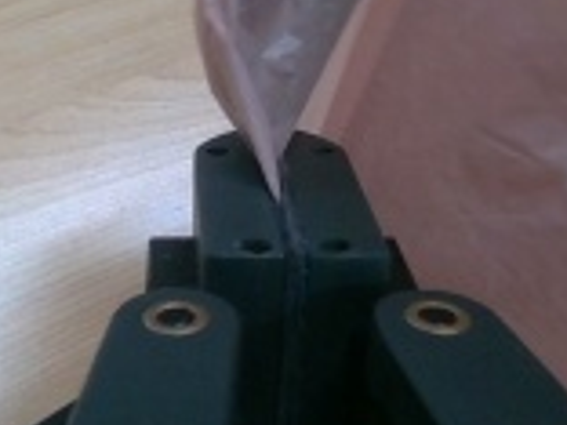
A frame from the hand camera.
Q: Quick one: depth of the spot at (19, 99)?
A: 27.4 centimeters
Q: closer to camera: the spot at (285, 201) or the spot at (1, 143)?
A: the spot at (285, 201)
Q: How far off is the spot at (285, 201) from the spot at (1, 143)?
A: 19.0 centimeters
